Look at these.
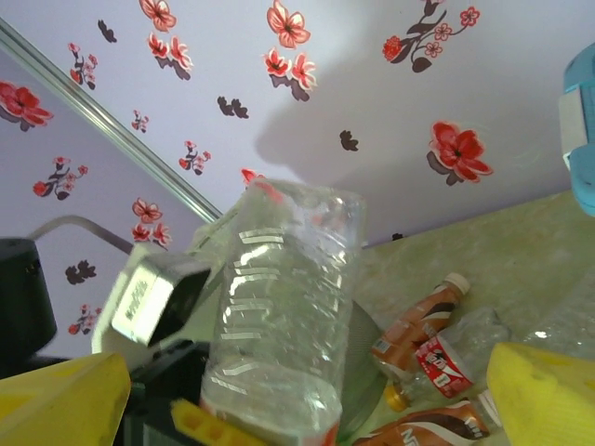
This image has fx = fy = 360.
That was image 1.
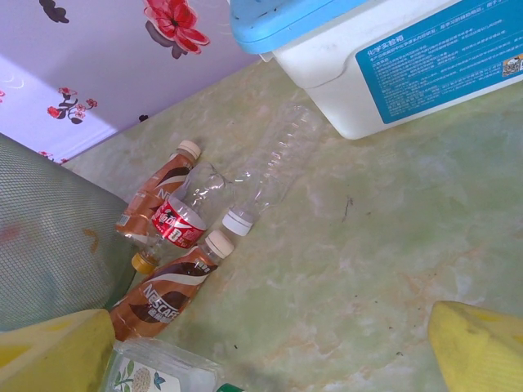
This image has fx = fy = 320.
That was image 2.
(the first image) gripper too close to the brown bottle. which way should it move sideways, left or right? left
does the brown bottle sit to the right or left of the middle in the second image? left
